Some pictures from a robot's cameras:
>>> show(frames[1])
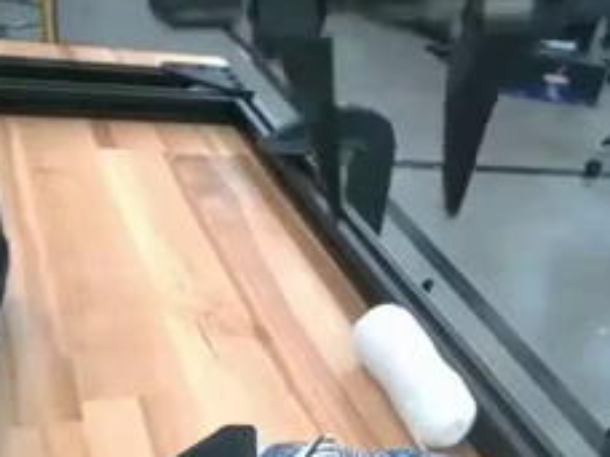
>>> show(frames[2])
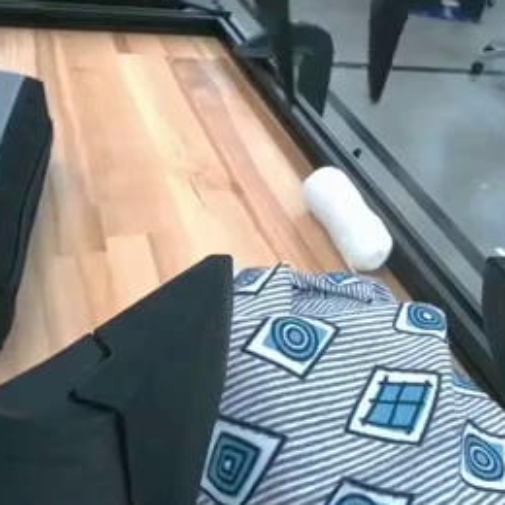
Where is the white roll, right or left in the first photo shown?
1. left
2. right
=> 2
